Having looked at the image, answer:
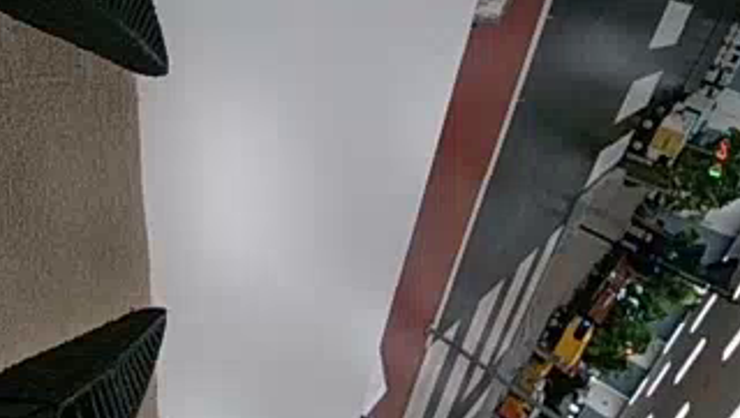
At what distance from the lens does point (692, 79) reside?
9270mm

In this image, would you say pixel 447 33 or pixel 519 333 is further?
pixel 519 333

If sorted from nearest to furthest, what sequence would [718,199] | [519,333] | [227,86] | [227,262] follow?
[227,86]
[227,262]
[519,333]
[718,199]

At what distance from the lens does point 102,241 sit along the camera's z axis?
29.0 cm

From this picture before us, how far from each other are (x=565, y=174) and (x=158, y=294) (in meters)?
5.214

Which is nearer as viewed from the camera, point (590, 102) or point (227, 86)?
point (227, 86)

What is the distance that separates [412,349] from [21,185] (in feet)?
12.065

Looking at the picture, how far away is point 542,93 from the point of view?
342.5 centimetres

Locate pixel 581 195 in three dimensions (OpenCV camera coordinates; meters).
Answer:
(2.626, -0.175, 6.248)

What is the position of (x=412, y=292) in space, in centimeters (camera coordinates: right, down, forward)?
(27.8, 54.1, 329.5)

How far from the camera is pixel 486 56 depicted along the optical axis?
2.563 meters

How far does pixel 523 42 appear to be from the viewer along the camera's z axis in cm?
279.4

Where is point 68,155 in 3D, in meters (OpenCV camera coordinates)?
(-0.153, -0.027, 0.249)

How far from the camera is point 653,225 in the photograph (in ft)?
30.759

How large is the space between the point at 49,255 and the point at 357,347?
0.500 m

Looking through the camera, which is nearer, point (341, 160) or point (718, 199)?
point (341, 160)

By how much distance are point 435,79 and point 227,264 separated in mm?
291

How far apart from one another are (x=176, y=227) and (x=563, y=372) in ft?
29.870

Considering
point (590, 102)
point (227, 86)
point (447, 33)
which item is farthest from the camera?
point (590, 102)

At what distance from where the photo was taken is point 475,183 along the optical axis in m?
3.184

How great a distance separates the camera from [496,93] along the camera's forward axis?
9.344ft

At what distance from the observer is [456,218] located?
3244mm

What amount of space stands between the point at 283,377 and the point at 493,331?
5320 mm
